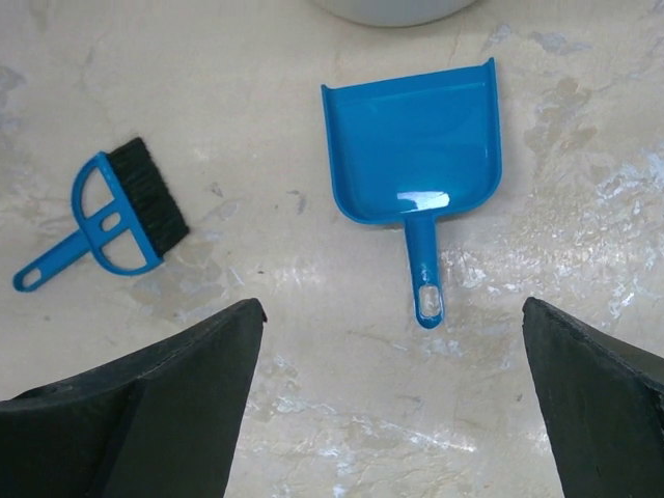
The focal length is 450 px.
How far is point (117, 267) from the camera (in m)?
0.36
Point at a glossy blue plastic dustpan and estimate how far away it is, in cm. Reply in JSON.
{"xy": [414, 149], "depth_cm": 32.8}
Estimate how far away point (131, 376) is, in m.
0.08
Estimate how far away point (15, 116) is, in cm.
39.1
